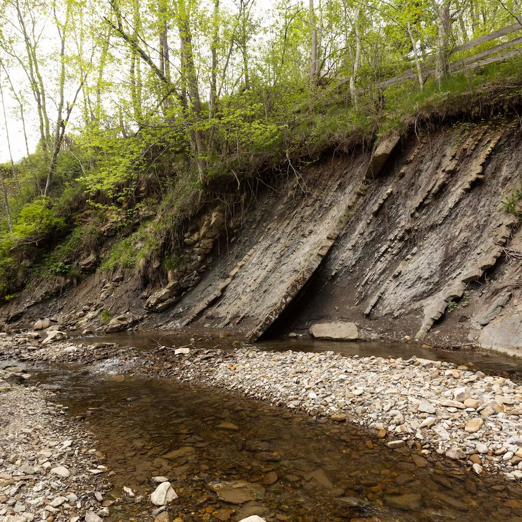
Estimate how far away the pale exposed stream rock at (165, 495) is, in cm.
332.8
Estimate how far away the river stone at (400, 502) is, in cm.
311.3
